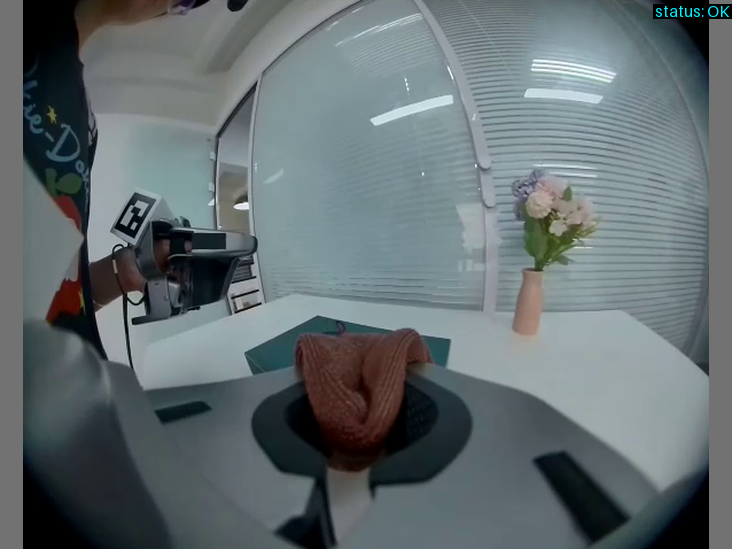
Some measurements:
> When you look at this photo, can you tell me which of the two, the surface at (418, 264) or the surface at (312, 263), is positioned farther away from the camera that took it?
It would be the surface at (312, 263).
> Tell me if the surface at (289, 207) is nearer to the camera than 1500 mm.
yes
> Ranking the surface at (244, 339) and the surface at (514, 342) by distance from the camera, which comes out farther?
The surface at (244, 339), by depth.
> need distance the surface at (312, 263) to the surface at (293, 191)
I'd say 347 mm.
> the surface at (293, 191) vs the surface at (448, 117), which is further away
My answer is the surface at (293, 191).
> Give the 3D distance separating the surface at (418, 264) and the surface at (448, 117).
Approximately 448 mm.
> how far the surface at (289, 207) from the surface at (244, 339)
Best guess: 596 mm.
